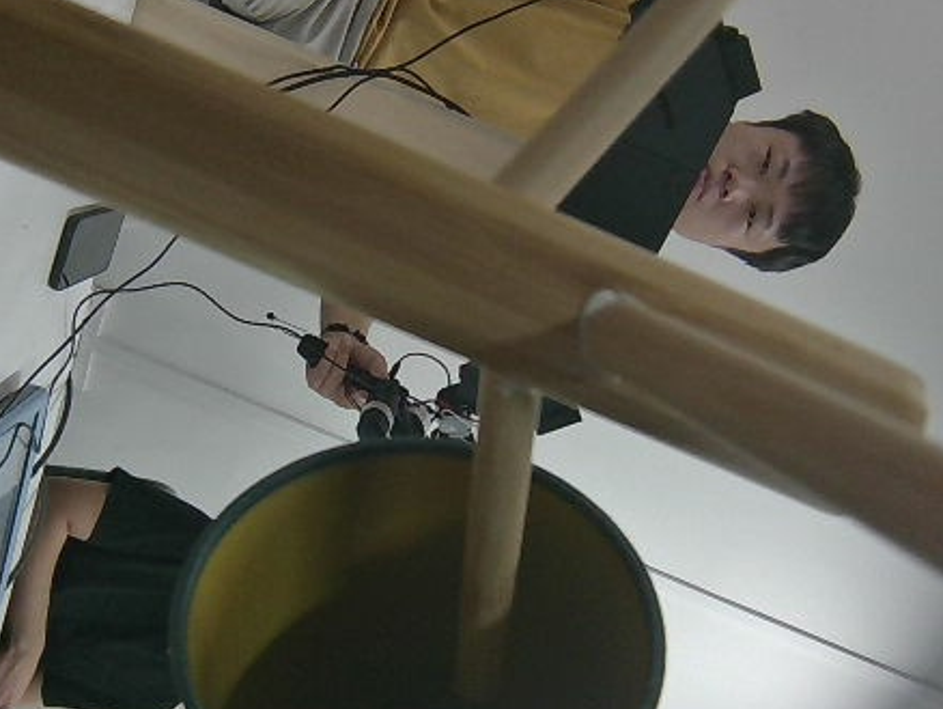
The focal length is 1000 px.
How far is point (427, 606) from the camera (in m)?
0.20
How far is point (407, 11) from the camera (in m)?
1.45
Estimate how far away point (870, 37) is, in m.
2.06
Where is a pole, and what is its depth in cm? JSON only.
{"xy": [317, 179], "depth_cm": 13.4}
